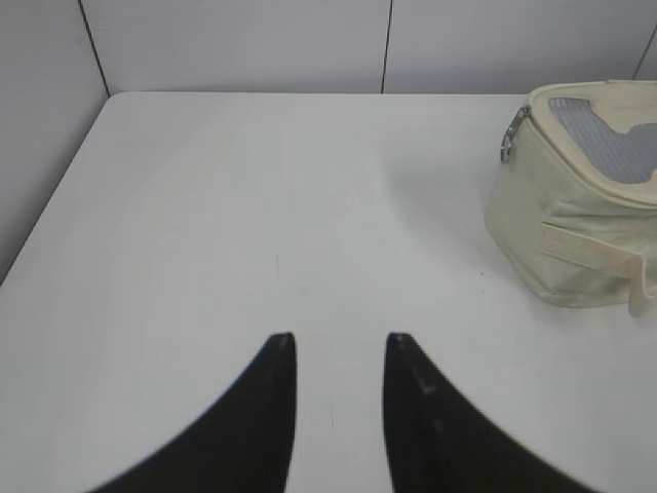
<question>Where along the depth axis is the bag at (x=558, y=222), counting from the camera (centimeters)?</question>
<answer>40.6 cm</answer>
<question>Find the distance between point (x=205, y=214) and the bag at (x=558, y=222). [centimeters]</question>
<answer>33.8 cm</answer>
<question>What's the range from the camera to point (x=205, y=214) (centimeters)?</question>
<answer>53.2 cm</answer>
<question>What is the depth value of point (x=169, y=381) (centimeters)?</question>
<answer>39.4 cm</answer>
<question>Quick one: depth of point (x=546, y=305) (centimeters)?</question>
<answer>45.4 cm</answer>
